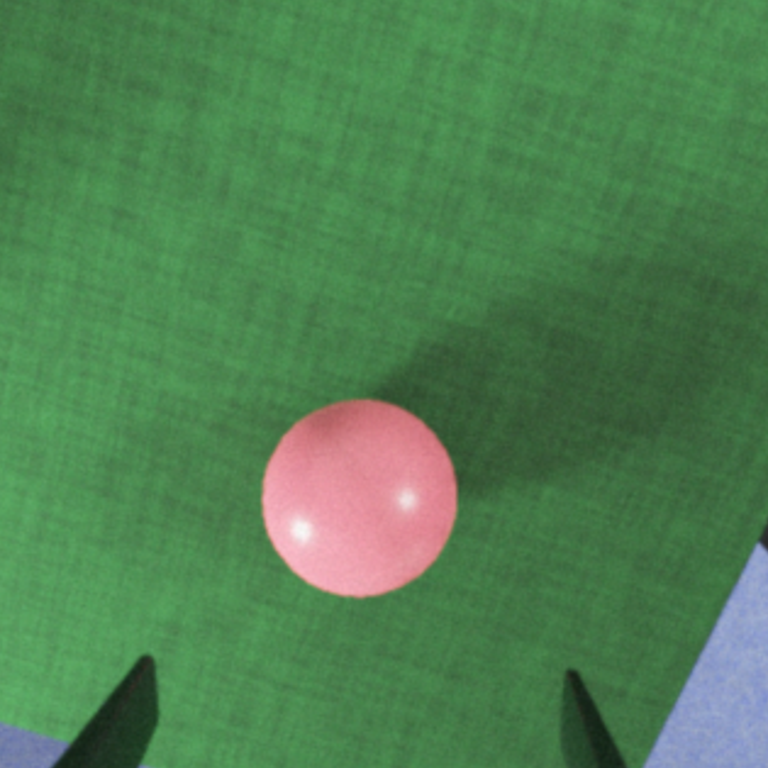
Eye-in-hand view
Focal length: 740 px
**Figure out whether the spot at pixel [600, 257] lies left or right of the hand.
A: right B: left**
A: right

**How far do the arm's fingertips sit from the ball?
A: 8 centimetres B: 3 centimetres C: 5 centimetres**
A: 8 centimetres

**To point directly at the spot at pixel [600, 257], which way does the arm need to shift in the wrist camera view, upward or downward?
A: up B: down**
A: up

